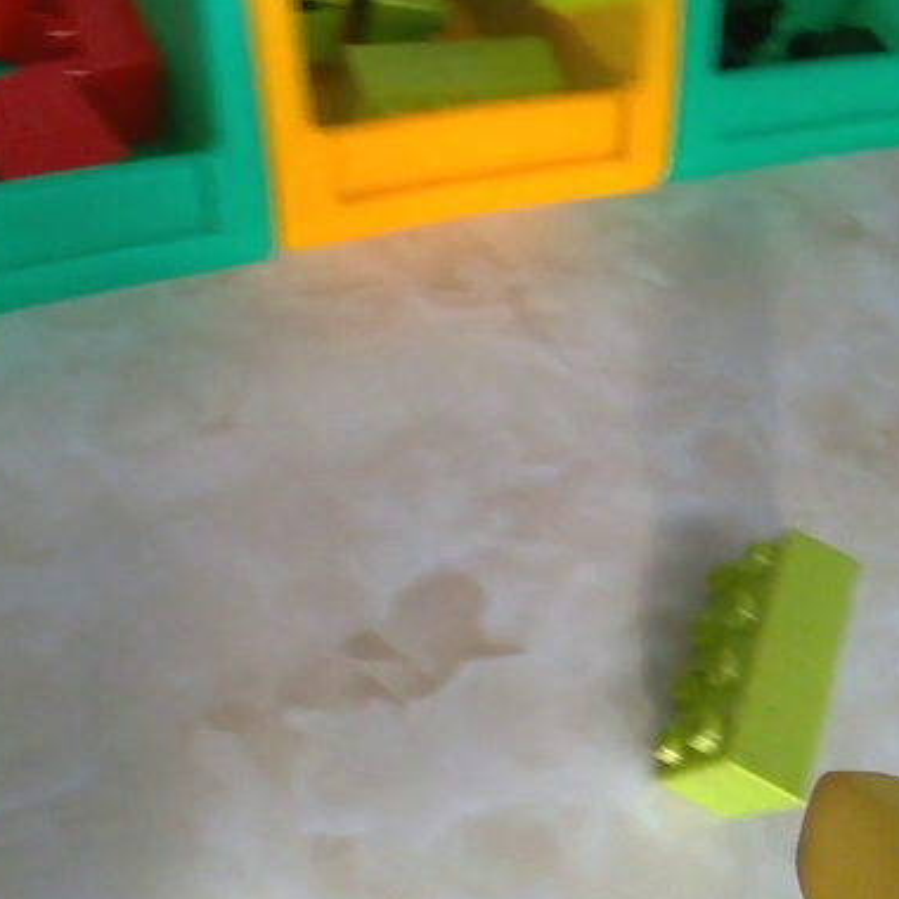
Input: To move the lime green lego seen at 736,751 closer to the middle of the picture, which way would it have to go, right or left?
Output: Left.
Input: Looking at a transparency of this image from the side where it reads correctly, is the lime green lego seen at 736,751 to the left or right?
Output: Right.
